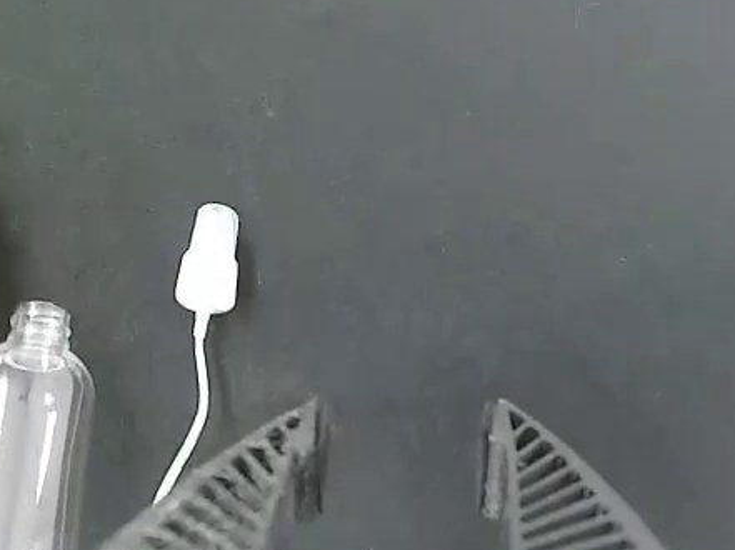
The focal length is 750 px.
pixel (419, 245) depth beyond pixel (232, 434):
5 cm
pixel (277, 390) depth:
29 cm
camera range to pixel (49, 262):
31 cm
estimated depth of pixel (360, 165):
35 cm
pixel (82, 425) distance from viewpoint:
25 cm
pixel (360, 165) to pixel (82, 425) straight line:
17 cm
